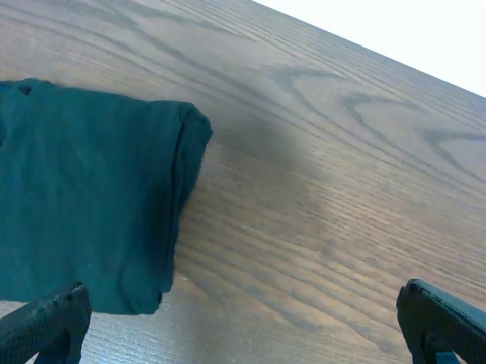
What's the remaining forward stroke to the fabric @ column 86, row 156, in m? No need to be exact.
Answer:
0.18 meters along the approach axis.
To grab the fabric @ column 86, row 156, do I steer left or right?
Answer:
Hmm, left.
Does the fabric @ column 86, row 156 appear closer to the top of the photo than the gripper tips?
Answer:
Yes.
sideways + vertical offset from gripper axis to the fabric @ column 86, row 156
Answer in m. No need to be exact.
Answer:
The gripper should go 0.13 meters to the left and 0.03 meters down.
